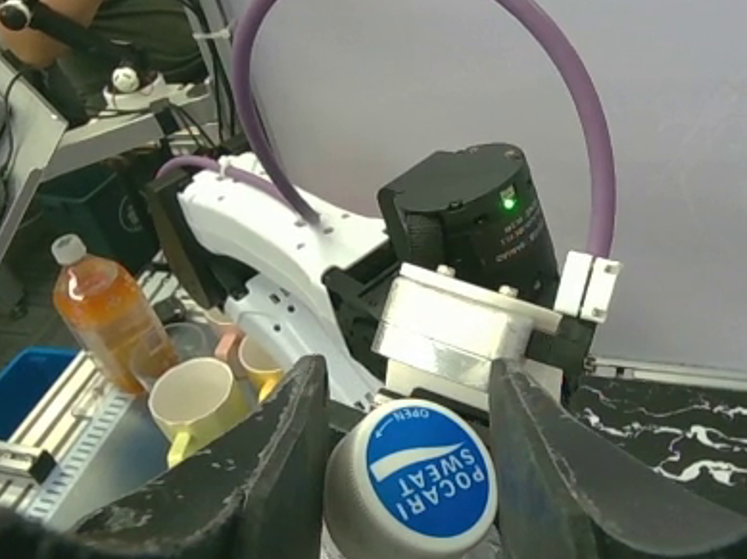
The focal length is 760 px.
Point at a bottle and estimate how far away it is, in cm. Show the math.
Location: (100, 300)
Edge pixels: (75, 333), (139, 288)
Size in the image = sqrt((139 - 75)**2 + (333 - 288)**2) = 78 px
Real size ~ 8.4 cm
Distance = focal length * real size / size in the image = 760 * 8.4 / 78 = 81.8 cm
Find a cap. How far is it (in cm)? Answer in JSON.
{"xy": [408, 477], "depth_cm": 13.0}
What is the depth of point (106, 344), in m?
0.83
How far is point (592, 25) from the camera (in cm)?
62.8
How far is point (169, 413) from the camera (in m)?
0.72
